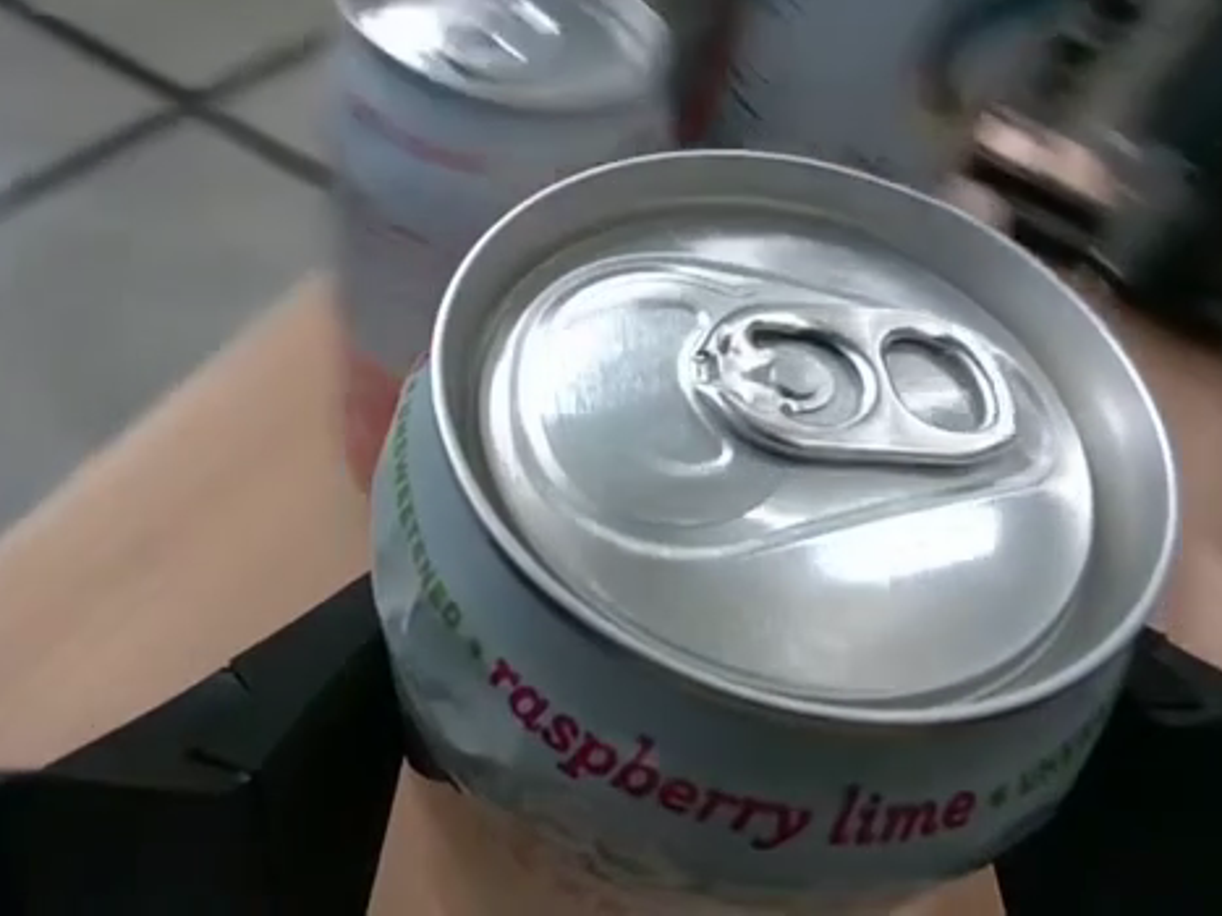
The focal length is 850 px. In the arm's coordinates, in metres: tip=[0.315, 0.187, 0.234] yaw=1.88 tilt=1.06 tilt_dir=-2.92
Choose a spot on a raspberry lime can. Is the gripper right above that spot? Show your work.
Raspberry lime can: pixel (768, 522)
Where the gripper would land: (638, 599)
Offset right in the image ≈ 0.001 m
Offset up in the image ≈ -0.017 m (as if seen from straight overhead; perspective puts the point's pixel above the landing spot)
Image right, in the arm's axes = (cos(yaw), sin(yaw)) = (cos(1.88), sin(1.88)) = (-0.304, 0.953)
Image up, in the arm's axes = (-sin(yaw), cos(yaw)) = (-0.953, -0.304)
Move = offset right × image right + offset up × image up = 0.001 × (-0.304, 0.953) + (-0.017) × (-0.953, -0.304) = (0.016, 0.006) m
Goal = tip + move = (0.315, 0.187) + (0.016, 0.006) = (0.331, 0.193) m
Length of the move = √(0.016² + 0.006²) = 0.017 m
Lined up (within 0.02 m)? 0.017 < 0.02, so yes
